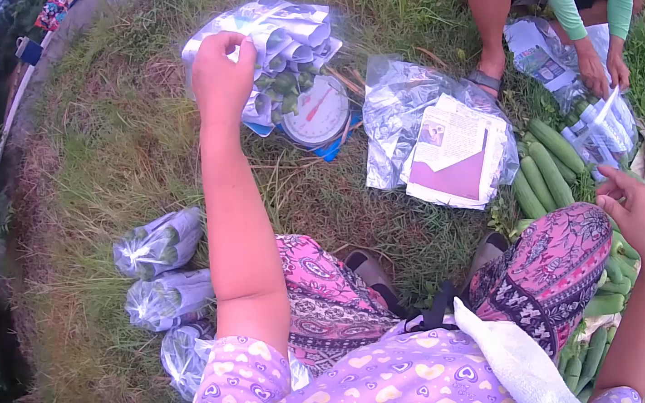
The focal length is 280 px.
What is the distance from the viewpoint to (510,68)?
656 mm

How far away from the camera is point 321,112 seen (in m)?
0.77

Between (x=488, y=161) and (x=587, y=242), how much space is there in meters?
0.47

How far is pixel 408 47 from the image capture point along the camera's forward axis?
714 mm

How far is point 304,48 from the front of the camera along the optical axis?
0.49 metres

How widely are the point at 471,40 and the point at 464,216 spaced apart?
57.8 cm

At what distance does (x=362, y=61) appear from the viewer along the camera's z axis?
73.9 cm

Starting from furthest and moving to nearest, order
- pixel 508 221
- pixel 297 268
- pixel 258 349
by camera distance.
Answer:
pixel 508 221, pixel 297 268, pixel 258 349

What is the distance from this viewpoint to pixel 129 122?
1009mm

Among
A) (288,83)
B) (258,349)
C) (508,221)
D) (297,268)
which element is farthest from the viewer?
(508,221)

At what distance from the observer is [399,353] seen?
264 mm

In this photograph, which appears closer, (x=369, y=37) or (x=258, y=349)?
(x=258, y=349)

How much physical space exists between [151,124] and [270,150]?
0.62m

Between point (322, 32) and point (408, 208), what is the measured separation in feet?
1.56

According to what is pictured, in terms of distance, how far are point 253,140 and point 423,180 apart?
517mm

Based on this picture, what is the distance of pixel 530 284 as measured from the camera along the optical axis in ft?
1.01

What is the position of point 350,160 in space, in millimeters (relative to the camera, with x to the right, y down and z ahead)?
(77, -114, 775)

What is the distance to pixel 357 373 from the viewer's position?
0.797 feet

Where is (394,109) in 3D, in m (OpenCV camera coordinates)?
(0.186, -0.244, 0.693)

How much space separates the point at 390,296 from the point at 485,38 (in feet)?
2.54

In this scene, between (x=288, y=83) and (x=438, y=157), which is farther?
(x=438, y=157)

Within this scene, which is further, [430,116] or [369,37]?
[369,37]

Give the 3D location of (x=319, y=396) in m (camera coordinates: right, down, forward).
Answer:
(-0.008, 0.174, 0.206)
